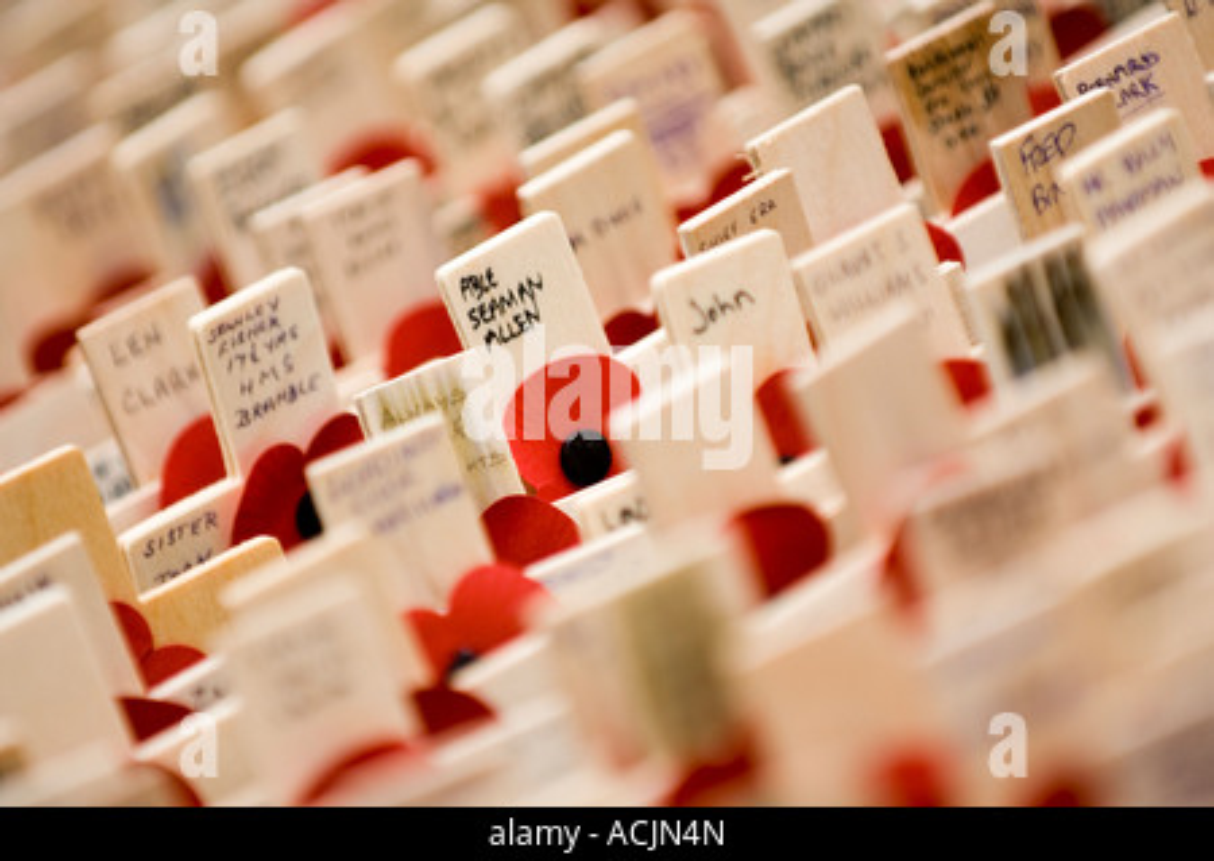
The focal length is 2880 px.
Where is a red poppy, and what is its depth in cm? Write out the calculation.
Location: (567, 422)
Endpoints: (538, 495), (600, 357)
Size in the image = √((600 − 538)² + (495 − 357)²) = 151 px
True size ≈ 3.4 cm
Depth = focal length × true size ÷ size in the image = 2880 × 3.4 ÷ 151 = 64.8 cm
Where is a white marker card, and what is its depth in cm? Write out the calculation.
Location: (880, 411)
Endpoints: (875, 527), (886, 309)
Size in the image = √((886 − 875)² + (527 − 309)²) = 218 px
True size ≈ 4.2 cm
Depth = focal length × true size ÷ size in the image = 2880 × 4.2 ÷ 218 = 55.5 cm
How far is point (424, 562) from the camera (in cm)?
60.6
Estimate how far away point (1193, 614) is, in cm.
52.2
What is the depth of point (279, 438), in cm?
68.4
